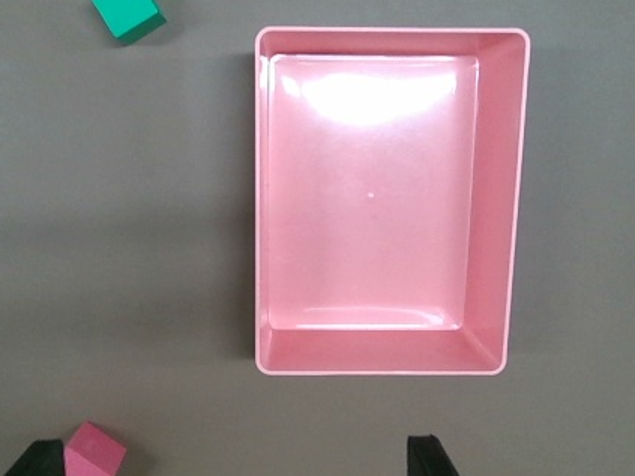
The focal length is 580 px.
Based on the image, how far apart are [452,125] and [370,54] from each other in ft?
0.38

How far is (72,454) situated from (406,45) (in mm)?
546

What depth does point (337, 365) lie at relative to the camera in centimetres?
57.6

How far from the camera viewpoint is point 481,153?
617mm

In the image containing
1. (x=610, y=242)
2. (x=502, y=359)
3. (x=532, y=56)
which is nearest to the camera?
(x=502, y=359)

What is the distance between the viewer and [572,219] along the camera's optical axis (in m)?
0.65

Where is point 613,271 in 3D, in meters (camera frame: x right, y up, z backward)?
(0.327, -0.037, -0.668)

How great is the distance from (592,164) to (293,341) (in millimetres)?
373

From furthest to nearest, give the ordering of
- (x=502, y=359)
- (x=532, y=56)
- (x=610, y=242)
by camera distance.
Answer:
(x=610, y=242) → (x=532, y=56) → (x=502, y=359)

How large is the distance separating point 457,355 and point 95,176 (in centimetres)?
42.5

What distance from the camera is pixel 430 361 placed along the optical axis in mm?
590

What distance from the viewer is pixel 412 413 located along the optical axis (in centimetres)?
68.5

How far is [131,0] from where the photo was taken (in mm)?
533

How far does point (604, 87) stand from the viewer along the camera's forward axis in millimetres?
628

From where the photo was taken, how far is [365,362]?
0.58m

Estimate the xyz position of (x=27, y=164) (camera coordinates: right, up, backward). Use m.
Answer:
(-0.312, 0.079, -0.601)

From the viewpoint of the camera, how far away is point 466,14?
23.79 inches

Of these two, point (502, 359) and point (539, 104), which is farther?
point (539, 104)

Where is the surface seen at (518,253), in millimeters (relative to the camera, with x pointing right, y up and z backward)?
(220, -16, -657)

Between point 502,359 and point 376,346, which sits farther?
point 376,346

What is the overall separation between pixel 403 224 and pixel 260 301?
0.615ft

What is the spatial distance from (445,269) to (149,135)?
0.35 metres

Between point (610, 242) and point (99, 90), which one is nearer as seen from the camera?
point (99, 90)
